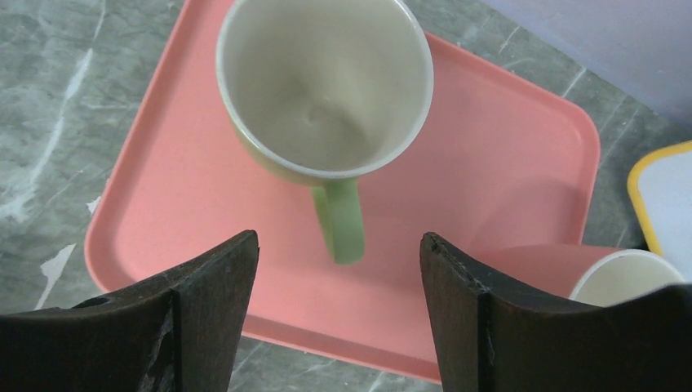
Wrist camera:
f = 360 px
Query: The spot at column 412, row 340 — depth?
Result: 23.6 cm.
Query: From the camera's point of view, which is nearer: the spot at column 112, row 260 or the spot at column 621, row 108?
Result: The spot at column 112, row 260.
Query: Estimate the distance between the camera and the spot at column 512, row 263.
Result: 20.0 cm.
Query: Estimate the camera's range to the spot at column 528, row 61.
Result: 27.6 cm.
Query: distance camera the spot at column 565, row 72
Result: 28.5 cm.
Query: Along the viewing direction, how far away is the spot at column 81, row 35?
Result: 20.2 cm.
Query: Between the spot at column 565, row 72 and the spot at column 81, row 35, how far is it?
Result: 34.0 cm.
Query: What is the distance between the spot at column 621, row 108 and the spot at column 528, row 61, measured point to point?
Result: 9.7 cm.
